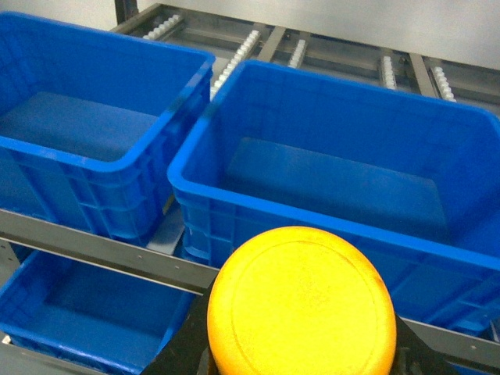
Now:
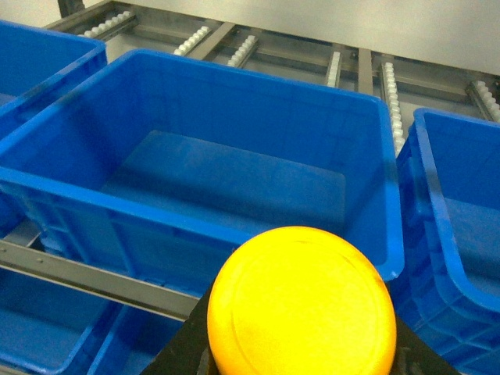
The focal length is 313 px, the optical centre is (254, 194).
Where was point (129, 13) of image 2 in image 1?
[178, 17]
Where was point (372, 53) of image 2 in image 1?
[422, 58]
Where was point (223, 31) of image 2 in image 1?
[278, 36]
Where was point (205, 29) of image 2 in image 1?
[256, 33]
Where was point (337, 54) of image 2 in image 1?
[387, 58]
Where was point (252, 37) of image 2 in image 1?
[303, 42]
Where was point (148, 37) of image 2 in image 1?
[197, 41]
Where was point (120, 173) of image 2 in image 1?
[227, 181]
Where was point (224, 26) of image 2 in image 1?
[277, 31]
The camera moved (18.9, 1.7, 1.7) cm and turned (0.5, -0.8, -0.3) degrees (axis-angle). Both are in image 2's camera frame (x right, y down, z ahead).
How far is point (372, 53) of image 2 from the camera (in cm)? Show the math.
Same point in image 1: (422, 58)
Lens distortion: small
Without the rotation = (422, 58) rotated by (-0.5, 0.8, 0.3) degrees = (428, 61)
Parallax in x = 428 − 372 = 56 px
Pixels from centre = 428 − 254 = 174 px
Depth = (focal length × move right − pixels from centre × move ahead) / parallax = (313 × 18.9 − 174 × 1.7) / 56 = (5915.7 − 295.8) / 56 = 5619.9 / 56 = 100.4 cm
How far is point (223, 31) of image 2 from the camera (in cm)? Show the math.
Same point in image 1: (278, 36)
Lens distortion: small
Without the rotation = (278, 36) rotated by (-0.5, 0.8, 0.3) degrees = (283, 39)
Parallax in x = 283 − 223 = 60 px
Pixels from centre = 283 − 254 = 29 px
Depth = (focal length × move right − pixels from centre × move ahead) / parallax = (313 × 18.9 − 29 × 1.7) / 60 = (5915.7 − 49.3) / 60 = 5866.4 / 60 = 97.8 cm
